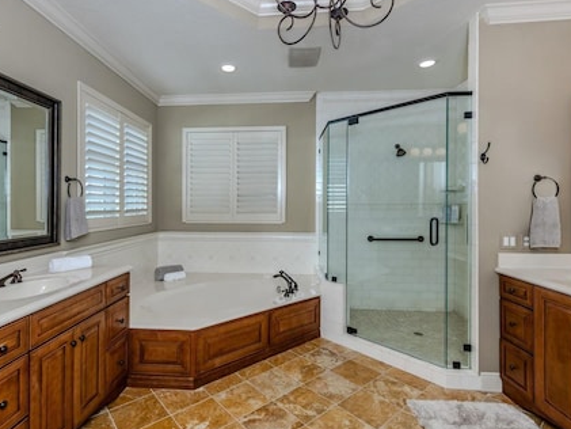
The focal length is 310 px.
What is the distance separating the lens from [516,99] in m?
2.06

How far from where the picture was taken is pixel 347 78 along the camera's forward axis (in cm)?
315

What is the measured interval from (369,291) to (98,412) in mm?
2491

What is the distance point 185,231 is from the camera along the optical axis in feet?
12.8

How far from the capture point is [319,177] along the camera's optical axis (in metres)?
3.64

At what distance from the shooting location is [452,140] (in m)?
2.48

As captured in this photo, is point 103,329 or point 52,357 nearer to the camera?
point 52,357

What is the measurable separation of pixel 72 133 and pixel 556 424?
376 centimetres

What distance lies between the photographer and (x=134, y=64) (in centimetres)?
299

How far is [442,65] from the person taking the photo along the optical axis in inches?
111

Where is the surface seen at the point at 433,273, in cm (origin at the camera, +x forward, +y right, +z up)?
(302, 150, -59)

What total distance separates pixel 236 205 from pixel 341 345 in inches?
77.2

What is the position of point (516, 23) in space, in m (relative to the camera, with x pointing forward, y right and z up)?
(2.04, 1.63, 1.34)

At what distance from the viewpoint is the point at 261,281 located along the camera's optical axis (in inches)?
137

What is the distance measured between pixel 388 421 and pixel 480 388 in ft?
2.65

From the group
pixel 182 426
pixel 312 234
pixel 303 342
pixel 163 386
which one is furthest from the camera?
pixel 312 234

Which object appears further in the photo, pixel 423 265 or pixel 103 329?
pixel 423 265

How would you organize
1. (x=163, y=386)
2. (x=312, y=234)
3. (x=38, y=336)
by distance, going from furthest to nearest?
(x=312, y=234), (x=163, y=386), (x=38, y=336)

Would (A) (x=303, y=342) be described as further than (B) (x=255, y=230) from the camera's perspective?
No

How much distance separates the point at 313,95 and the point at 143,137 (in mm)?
2014

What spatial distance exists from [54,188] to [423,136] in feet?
10.2

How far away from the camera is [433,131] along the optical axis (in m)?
2.76

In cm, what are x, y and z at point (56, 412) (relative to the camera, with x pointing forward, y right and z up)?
(166, -113, -99)
